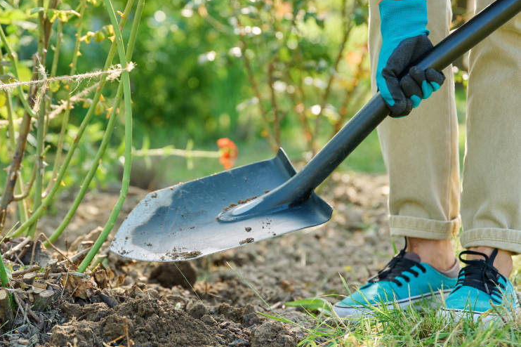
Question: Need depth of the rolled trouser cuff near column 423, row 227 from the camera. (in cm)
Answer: 155.2

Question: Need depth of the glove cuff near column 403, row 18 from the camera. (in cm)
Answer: 139.7

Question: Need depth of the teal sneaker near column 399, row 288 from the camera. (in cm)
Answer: 151.7

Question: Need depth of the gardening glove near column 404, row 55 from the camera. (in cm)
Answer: 140.3

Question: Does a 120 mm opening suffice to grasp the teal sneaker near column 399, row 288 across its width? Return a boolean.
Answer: true

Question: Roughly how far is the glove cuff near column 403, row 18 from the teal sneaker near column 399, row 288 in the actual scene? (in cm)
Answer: 48.1

